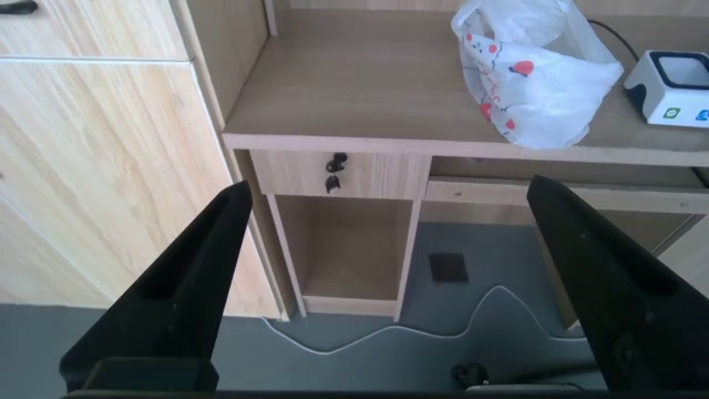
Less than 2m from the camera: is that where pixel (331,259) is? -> Yes.
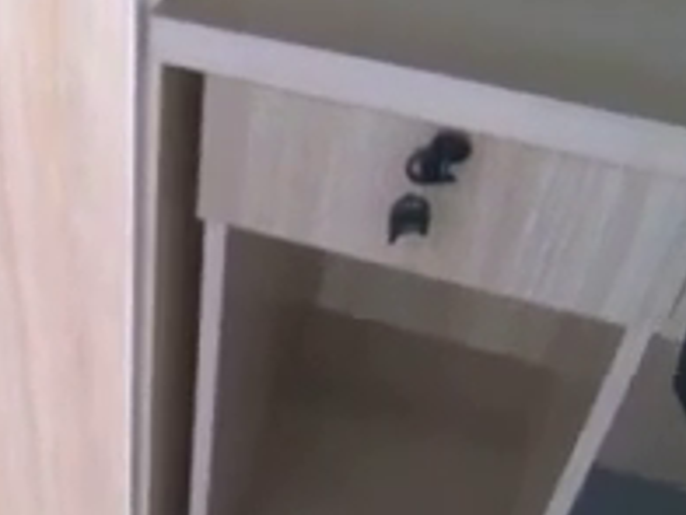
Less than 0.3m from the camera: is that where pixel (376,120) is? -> No.
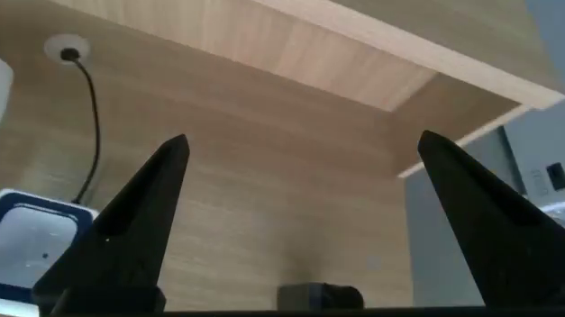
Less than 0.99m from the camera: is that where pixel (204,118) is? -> Yes.
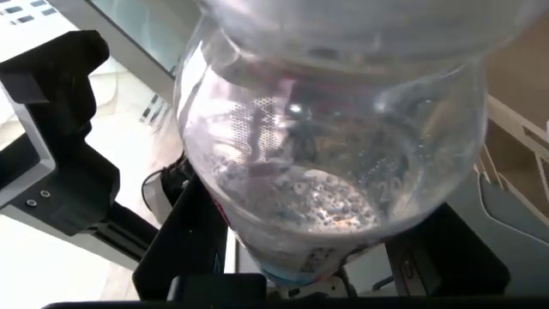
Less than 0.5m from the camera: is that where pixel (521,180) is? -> No.
